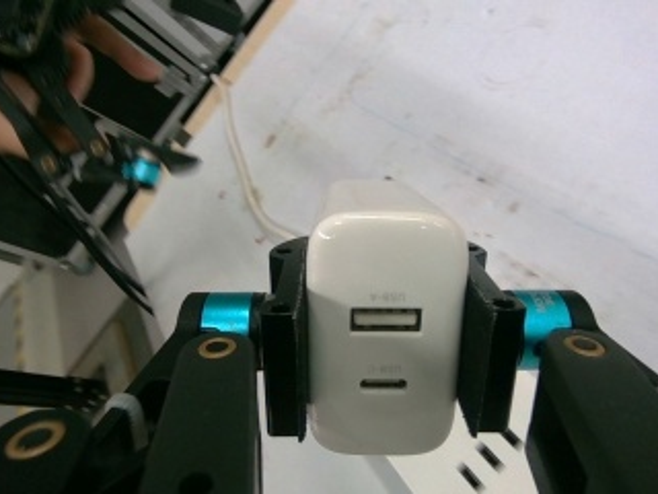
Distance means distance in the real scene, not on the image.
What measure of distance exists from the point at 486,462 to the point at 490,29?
11.98 inches

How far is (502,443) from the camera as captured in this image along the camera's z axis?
0.210m

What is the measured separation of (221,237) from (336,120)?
164mm

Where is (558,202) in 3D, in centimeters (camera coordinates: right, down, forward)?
(13.6, -2.6, 26.5)

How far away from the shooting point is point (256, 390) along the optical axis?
0.204 feet

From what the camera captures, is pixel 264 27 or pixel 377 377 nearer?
pixel 377 377

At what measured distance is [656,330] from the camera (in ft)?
0.708

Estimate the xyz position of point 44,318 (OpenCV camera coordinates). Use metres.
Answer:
(-1.359, 0.338, 2.102)

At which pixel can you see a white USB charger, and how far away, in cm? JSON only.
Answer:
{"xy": [385, 330], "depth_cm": 8.7}

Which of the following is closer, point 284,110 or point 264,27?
point 284,110

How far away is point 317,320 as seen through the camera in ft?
0.286

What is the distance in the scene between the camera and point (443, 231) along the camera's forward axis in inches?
3.26

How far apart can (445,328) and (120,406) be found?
0.058 metres

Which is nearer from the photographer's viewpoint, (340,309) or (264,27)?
(340,309)

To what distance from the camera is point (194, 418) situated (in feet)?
0.181

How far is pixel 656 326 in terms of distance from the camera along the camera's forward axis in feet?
0.709

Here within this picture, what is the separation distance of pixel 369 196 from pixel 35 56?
20.6 cm

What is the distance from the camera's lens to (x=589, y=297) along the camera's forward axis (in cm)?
23.8
